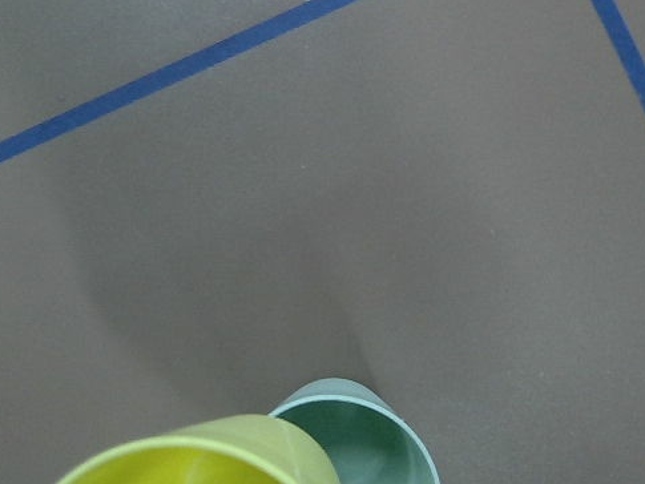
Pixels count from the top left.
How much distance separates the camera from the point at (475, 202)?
29.7 centimeters
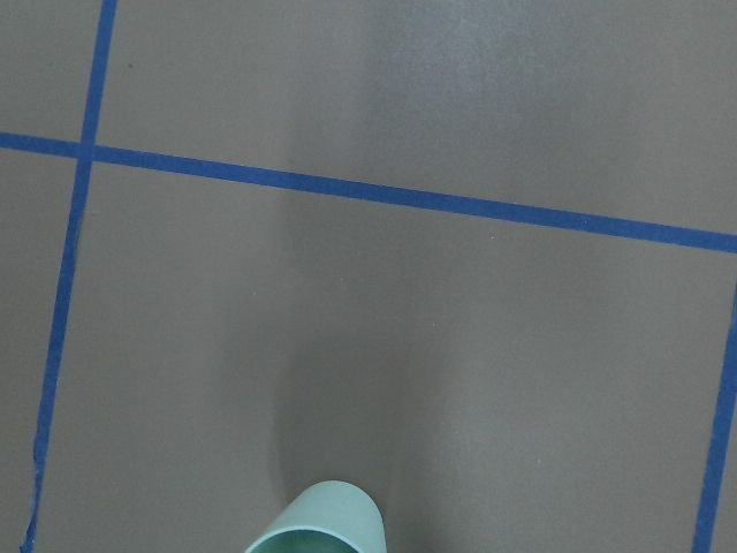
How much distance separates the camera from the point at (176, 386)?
33.2 centimeters
